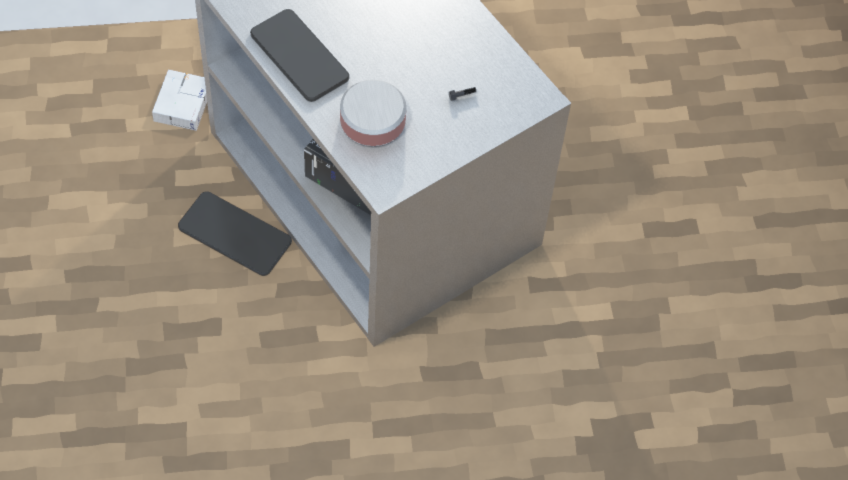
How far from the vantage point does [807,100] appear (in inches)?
105.55

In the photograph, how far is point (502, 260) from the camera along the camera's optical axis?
247.9 centimetres

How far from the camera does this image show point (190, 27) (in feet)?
8.87

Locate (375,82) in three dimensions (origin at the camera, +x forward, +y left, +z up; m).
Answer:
(2.167, 0.062, 0.202)

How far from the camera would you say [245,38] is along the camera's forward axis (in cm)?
223.6

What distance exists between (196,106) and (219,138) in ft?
0.21

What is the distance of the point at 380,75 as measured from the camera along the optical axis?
2.21 metres

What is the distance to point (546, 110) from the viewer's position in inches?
86.53

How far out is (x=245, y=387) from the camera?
2391 millimetres

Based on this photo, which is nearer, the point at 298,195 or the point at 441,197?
the point at 441,197

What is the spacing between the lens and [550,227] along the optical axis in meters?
2.54

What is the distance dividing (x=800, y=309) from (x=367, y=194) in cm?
74.5

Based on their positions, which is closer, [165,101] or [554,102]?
[554,102]

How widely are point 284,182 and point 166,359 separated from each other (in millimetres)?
332

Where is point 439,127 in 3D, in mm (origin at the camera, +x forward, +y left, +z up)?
(2178, -20, 145)

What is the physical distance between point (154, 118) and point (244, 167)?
6.67 inches

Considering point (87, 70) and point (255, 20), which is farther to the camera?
point (87, 70)

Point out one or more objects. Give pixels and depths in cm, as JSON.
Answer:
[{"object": "box", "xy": [181, 100], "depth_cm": 259.9}]
